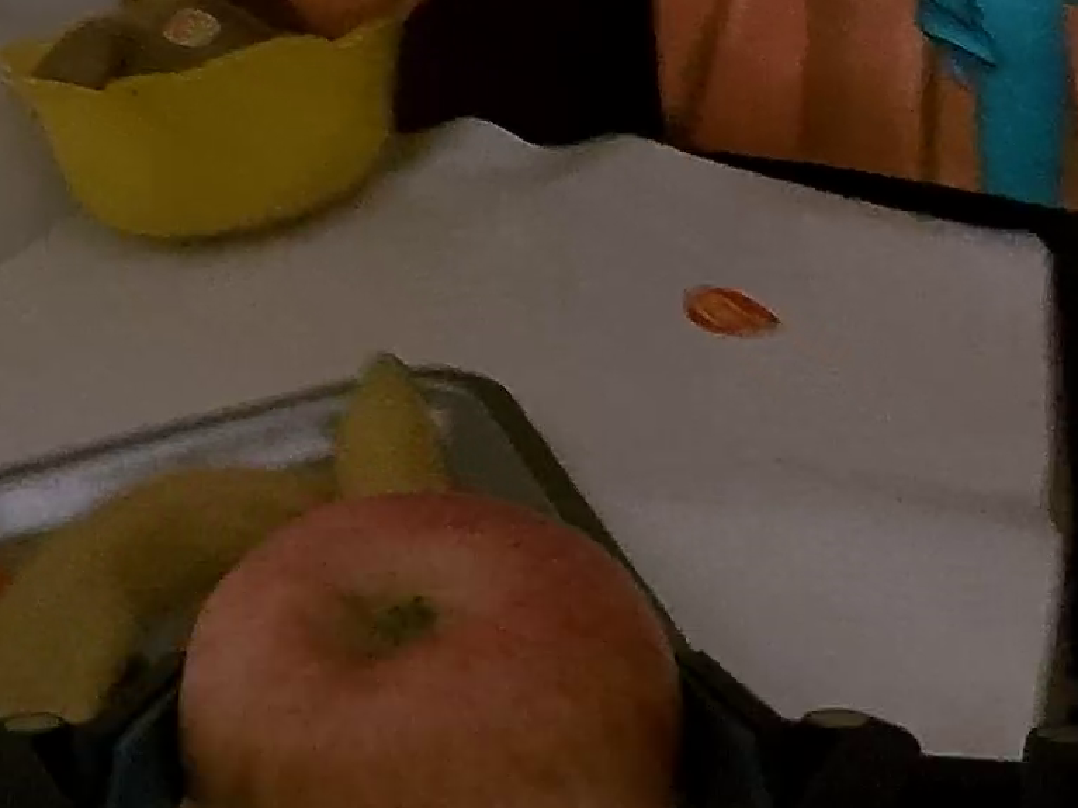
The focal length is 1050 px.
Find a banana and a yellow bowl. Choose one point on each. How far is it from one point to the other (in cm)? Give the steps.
Banana: at (387, 439), depth: about 27.0 cm
Yellow bowl: at (246, 141), depth: about 44.0 cm
Gap in the image plane: about 14.5 cm
Depth gap = 44.0 - 27.0 = 17.0 cm
Total distance = sqrt(gap in the image plane^2 + depth gap^2) = sqrt(14.5^2 + 17.0^2) = 22.3 cm
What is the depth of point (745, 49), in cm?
69.3
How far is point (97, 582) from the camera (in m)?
0.24
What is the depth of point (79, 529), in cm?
24.6
